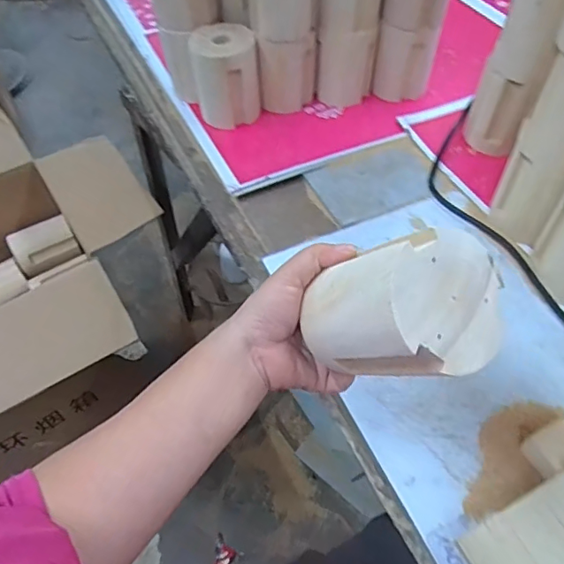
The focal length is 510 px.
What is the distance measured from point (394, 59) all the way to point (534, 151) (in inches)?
10.54

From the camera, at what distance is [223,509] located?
103.7cm

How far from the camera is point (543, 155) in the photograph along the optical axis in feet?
1.548

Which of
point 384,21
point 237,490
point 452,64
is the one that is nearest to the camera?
point 384,21

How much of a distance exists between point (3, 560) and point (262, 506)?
2.947ft

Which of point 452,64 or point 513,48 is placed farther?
point 452,64

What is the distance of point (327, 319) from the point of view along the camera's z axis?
312mm

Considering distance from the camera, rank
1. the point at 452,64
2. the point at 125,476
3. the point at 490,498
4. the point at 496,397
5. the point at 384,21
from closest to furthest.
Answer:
1. the point at 125,476
2. the point at 490,498
3. the point at 496,397
4. the point at 384,21
5. the point at 452,64

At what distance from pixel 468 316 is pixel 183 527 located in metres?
0.931

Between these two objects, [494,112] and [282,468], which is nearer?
[494,112]

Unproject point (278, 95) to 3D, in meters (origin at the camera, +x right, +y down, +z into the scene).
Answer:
(-0.004, -0.246, 0.678)

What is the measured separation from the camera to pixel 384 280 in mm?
261

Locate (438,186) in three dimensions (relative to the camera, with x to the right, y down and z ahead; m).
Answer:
(0.185, -0.114, 0.608)

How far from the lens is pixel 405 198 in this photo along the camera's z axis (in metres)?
0.602

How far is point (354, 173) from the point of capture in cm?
62.8

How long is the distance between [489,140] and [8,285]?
2.502 ft

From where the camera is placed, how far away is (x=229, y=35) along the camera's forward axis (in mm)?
626

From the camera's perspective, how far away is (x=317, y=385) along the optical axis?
35.9cm

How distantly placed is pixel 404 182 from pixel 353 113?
141 millimetres

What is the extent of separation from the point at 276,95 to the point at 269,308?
0.435 metres

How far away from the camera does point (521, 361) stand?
1.544 feet

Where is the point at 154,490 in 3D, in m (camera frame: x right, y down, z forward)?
(-0.073, 0.120, 0.295)
